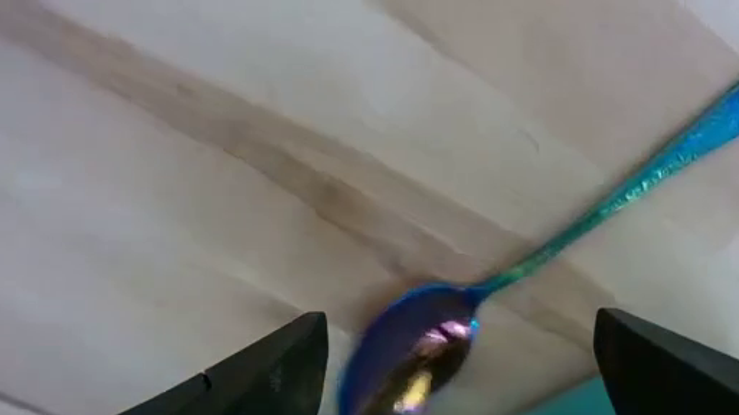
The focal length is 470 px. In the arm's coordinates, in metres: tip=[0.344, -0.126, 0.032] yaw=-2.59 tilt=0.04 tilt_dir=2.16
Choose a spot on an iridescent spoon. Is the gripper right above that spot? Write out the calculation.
Iridescent spoon: at (575, 237)
Where the gripper would land: (461, 252)
Gap right in the picture ≈ 0.037 m
Gap up in the picture ≈ 0.005 m
Picture right, in the arm's axes = (cos(yaw), sin(yaw)) = (cos(-2.59), sin(-2.59)) = (-0.852, -0.524)
Picture up, in the arm's axes = (-sin(yaw), cos(yaw)) = (0.524, -0.852)
Move = gap right × picture right + gap up × picture up = 0.037 × (-0.852, -0.524) + 0.005 × (0.524, -0.852) = (-0.029, -0.024) m
Target = tip + move = (0.344, -0.126) + (-0.029, -0.024) = (0.315, -0.150) m
Length of the move = √((-0.029)² + (-0.024)²) = 0.038 m
Lined up (within 0.02 m)? 0.038 ≥ 0.02, so no
